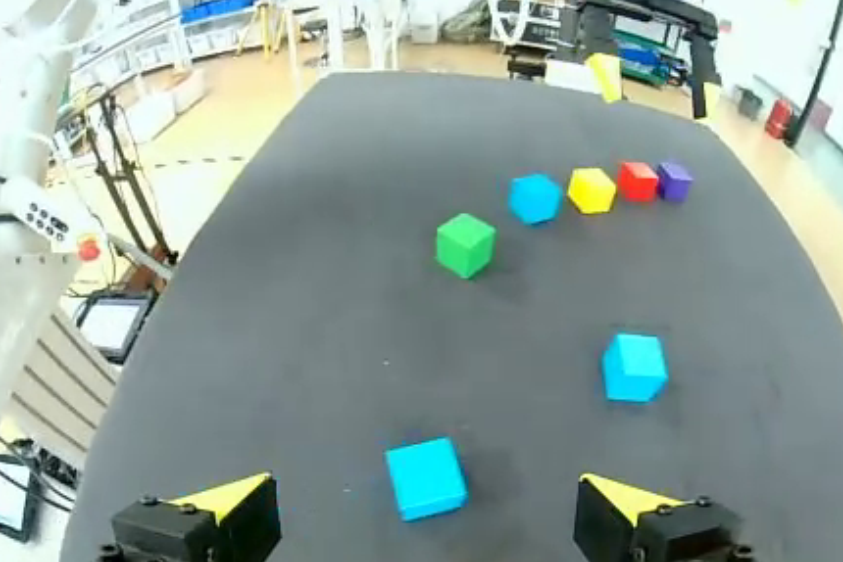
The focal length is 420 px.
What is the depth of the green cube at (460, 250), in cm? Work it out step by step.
Physical span ≈ 3.9 cm
Edge pixels: (451, 269), (475, 220)
Span in the image = √((475 - 451)² + (269 - 220)²) = 55 px
Depth = focal length × physical span / span in the image = 420 × 3.9 / 55 = 29.8 cm
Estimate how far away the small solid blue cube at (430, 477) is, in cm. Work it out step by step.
Physical span ≈ 3.0 cm
Edge pixels: (395, 487), (459, 470)
Span in the image = √((459 - 395)² + (487 - 470)²) = 66 px
Depth = focal length × physical span / span in the image = 420 × 3.0 / 66 = 19.1 cm
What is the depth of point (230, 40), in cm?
319.9
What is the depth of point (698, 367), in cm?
25.9
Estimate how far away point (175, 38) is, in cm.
268.0
